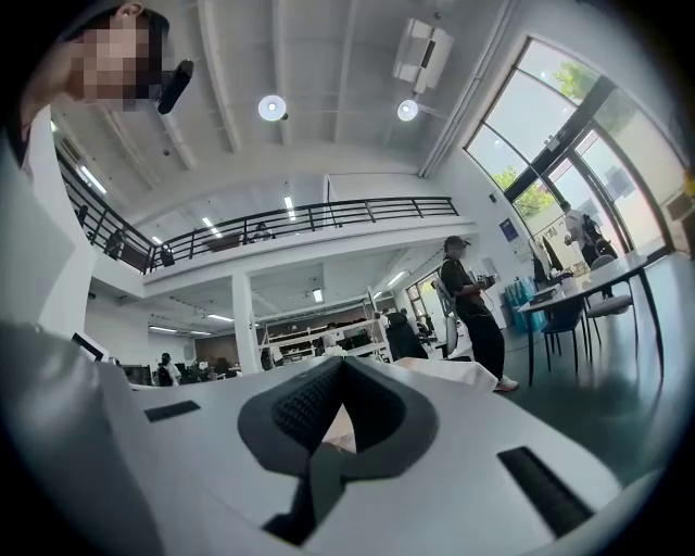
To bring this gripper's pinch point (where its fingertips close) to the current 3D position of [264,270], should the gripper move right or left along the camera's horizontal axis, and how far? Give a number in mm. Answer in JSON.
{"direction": "left", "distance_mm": 1368}

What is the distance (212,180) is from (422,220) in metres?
5.203

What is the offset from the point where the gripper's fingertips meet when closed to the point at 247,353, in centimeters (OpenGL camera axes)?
(-142.2, -105.8, -191.8)

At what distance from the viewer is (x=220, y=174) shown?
3.207 m

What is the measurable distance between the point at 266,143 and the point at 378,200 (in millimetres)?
3437

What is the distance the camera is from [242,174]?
3.318m

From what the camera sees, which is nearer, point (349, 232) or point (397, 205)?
point (349, 232)

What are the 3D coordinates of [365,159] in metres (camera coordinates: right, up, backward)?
(0.519, 3.224, -3.943)

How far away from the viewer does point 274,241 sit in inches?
102.35

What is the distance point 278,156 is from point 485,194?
5.178 meters

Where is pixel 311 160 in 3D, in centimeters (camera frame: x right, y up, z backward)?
(-91.0, 298.9, -366.6)

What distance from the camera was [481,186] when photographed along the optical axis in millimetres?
2948

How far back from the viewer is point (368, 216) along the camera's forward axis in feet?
11.273

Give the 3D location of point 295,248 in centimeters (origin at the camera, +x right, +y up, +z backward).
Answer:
(-85.8, 47.8, -269.6)

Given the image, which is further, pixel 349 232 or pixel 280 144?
pixel 280 144

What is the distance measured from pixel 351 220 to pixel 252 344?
289.1cm

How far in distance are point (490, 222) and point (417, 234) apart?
6.495ft

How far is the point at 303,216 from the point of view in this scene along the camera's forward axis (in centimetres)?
323.8

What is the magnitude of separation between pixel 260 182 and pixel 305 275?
8.549 ft

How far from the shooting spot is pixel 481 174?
2.836 m

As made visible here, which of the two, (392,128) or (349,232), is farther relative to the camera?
(392,128)

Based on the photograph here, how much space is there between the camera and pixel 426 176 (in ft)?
13.996

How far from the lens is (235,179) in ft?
10.737

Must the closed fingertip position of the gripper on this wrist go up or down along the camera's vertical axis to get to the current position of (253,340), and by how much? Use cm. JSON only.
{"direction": "down", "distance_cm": 91.2}

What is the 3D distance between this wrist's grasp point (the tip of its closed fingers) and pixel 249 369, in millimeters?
2624
